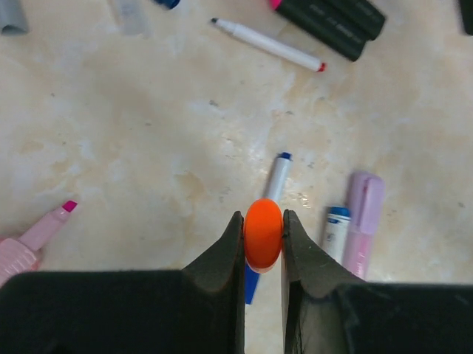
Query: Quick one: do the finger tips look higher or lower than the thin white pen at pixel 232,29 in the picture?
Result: The finger tips are lower in the picture.
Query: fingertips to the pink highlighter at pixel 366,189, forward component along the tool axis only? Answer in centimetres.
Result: I'd say 6.3 centimetres.
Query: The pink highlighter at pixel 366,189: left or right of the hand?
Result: That's right.
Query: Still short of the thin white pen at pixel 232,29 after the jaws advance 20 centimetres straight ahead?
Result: nope
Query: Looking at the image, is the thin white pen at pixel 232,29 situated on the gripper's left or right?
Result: For the thin white pen at pixel 232,29, it's left.
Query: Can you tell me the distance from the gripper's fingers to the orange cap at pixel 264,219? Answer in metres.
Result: Around 0.028 metres, I'd say.
